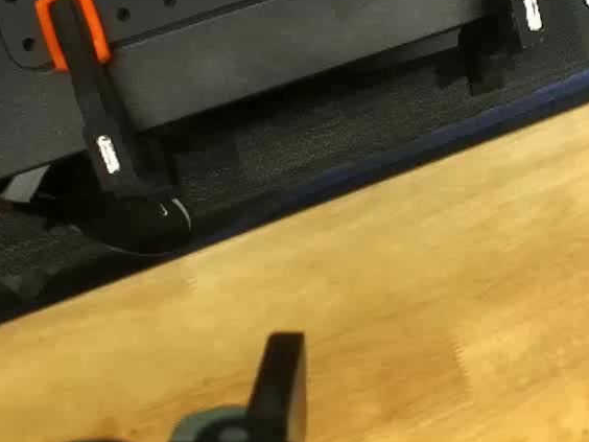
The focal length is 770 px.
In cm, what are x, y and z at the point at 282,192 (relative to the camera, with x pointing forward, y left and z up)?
(135.2, 1.9, 4.8)

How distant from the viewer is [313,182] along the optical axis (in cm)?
135.0

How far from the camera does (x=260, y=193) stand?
1353 millimetres

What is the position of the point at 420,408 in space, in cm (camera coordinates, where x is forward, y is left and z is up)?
(45.3, -7.6, -11.3)

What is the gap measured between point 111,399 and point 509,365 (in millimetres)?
238

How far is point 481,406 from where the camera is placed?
452 mm

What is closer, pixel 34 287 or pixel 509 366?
pixel 509 366

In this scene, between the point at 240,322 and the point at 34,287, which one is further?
the point at 34,287

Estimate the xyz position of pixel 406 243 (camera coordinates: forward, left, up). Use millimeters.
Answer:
(449, -66, -14)

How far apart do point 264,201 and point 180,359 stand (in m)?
0.907

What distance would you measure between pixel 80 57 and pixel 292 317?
19.4 cm

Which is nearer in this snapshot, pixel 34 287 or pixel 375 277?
pixel 375 277

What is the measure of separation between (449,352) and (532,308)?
0.057 m

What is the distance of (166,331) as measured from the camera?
45.3cm

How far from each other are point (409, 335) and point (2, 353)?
23.7cm

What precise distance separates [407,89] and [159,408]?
0.988 metres

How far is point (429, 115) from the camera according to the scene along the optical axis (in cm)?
134.0

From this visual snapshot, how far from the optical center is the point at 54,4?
469mm

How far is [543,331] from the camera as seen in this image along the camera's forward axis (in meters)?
0.449

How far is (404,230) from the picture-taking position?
1.471 feet

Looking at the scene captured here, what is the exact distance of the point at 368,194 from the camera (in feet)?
1.473
